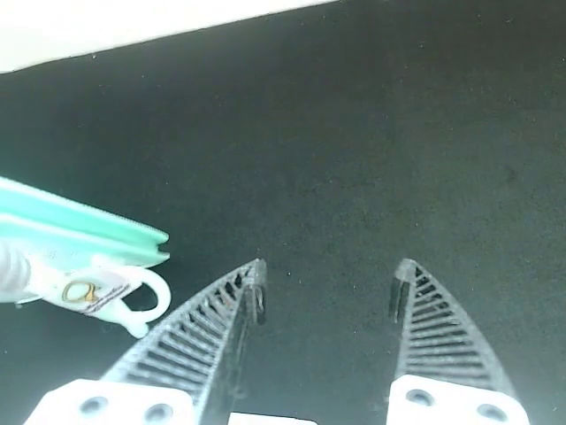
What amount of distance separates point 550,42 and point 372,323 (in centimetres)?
26.1

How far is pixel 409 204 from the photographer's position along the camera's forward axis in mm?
295

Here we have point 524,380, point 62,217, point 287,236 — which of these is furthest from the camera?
point 287,236

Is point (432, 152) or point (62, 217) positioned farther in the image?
point (432, 152)

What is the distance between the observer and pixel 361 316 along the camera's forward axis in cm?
27.4

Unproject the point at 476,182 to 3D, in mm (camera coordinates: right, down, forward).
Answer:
(142, -17, 290)

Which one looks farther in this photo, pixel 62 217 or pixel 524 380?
pixel 524 380

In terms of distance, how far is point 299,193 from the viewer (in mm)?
317

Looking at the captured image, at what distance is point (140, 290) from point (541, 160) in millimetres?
310

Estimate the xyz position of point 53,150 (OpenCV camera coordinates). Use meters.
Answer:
(-0.222, -0.055, 0.398)

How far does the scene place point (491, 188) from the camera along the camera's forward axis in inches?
11.29

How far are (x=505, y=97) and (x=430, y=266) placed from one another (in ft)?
0.479

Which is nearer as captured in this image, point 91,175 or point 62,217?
point 62,217

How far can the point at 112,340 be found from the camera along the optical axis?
30.0 centimetres

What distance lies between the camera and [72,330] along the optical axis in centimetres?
31.0

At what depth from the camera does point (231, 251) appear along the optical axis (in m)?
0.309

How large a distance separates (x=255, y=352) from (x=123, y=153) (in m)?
0.219

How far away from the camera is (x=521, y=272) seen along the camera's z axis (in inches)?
10.33

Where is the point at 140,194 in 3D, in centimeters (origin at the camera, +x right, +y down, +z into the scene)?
(-12.1, -1.0, 35.0)

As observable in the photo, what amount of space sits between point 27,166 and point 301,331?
0.315m

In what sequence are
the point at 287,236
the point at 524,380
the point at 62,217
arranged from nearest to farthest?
1. the point at 62,217
2. the point at 524,380
3. the point at 287,236

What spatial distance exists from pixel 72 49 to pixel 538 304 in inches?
18.23

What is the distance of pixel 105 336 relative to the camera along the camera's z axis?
30.2 centimetres
